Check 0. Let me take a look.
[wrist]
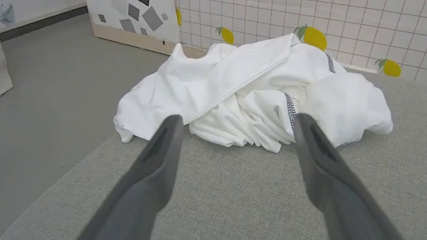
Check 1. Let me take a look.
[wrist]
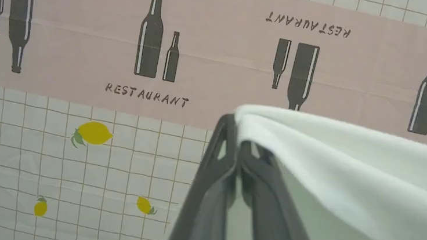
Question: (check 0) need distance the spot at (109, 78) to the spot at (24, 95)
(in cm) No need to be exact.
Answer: 31 centimeters

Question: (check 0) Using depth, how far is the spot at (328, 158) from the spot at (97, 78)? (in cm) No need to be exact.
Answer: 122 centimeters

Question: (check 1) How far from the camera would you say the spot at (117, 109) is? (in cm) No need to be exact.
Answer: 61 centimeters

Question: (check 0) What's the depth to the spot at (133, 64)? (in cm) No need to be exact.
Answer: 127 centimeters

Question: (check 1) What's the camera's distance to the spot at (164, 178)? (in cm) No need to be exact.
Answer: 63 centimeters

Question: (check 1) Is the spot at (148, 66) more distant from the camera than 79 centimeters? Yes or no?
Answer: no

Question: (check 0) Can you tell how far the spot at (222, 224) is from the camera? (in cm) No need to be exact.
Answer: 24 centimeters

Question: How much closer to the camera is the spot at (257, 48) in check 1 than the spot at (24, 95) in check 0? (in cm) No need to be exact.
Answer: 53 centimeters

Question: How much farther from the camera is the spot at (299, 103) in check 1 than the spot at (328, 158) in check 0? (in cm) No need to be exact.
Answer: 50 centimeters

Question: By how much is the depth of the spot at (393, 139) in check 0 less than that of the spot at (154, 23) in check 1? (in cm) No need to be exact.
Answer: 26 centimeters

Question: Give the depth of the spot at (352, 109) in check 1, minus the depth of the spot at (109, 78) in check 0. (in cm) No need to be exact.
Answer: -60 centimeters

